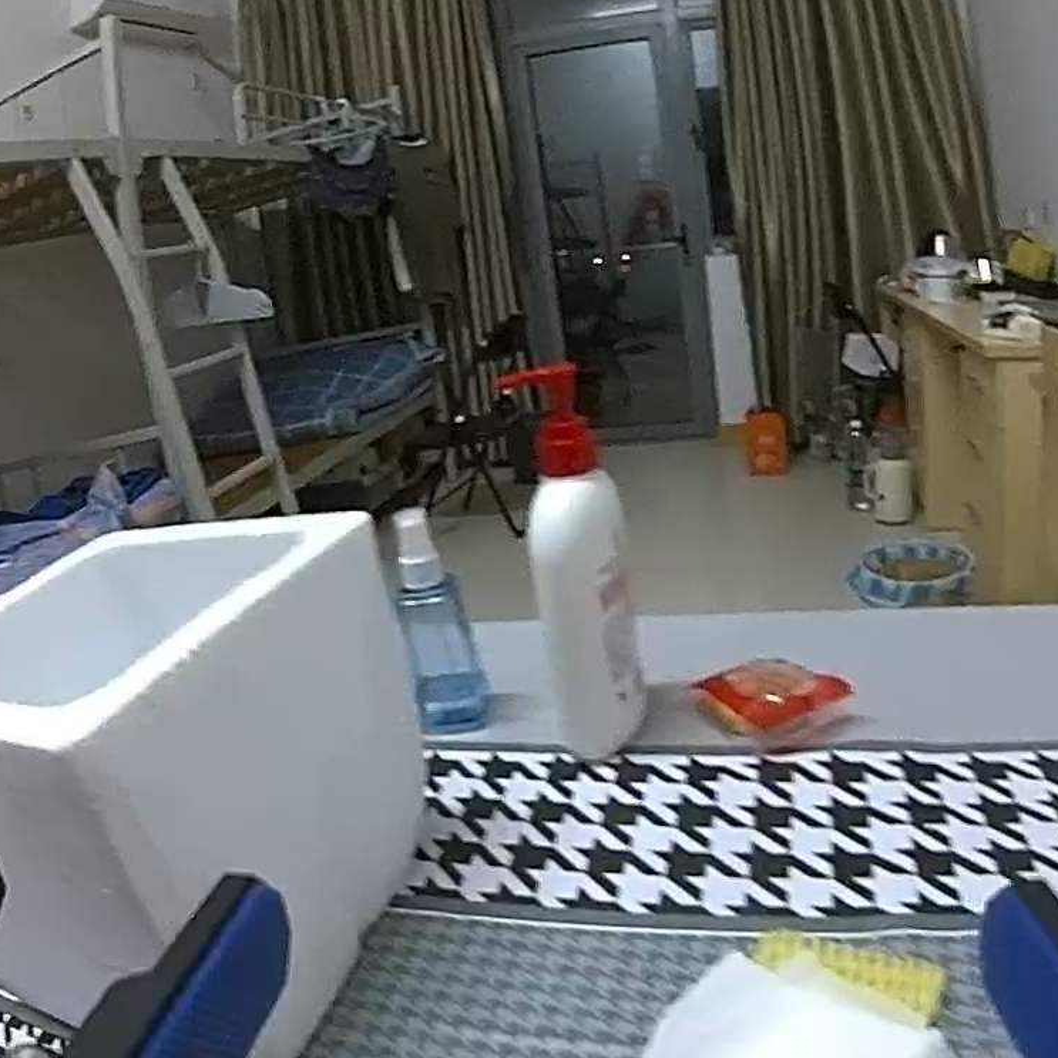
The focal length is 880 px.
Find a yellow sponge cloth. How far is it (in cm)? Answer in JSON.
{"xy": [860, 973], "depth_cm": 28.0}
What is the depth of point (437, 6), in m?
3.049
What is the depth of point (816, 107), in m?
3.103
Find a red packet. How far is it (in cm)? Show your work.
Position in the image: (771, 698)
Endpoints: (695, 702), (849, 702)
Apparent size = 849 − 695 = 154 px
Actual size ≈ 8.2 cm
Distance = focal length × actual size / apparent size = 880 × 8.2 / 154 = 46.9 cm
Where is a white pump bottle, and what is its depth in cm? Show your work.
Position in the image: (583, 603)
Endpoints: (546, 367), (613, 753)
Apparent size = √((613 − 546)² + (753 − 367)²) = 392 px
Actual size ≈ 19.4 cm
Distance = focal length × actual size / apparent size = 880 × 19.4 / 392 = 43.6 cm
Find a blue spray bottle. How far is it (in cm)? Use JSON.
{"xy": [440, 624], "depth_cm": 46.8}
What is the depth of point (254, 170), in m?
2.382
